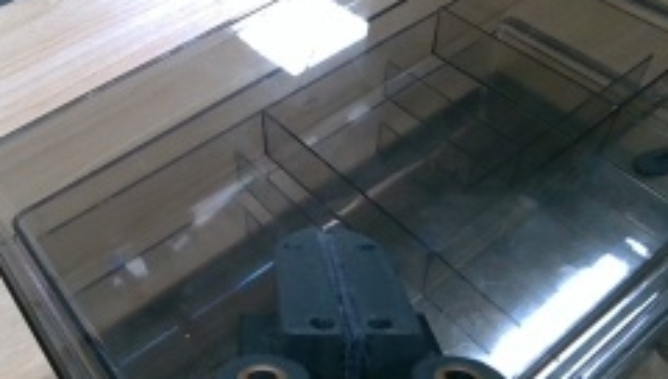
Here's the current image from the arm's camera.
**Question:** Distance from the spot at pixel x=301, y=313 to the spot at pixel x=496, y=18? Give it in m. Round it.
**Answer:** 0.22 m

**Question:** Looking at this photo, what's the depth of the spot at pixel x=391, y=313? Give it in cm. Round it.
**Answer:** 8 cm

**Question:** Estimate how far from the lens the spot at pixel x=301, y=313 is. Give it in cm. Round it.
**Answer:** 8 cm

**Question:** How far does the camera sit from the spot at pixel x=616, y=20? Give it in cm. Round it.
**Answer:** 25 cm

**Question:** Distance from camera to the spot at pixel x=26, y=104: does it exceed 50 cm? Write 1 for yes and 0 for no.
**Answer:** 0

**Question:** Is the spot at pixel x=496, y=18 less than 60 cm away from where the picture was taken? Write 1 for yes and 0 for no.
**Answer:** 1

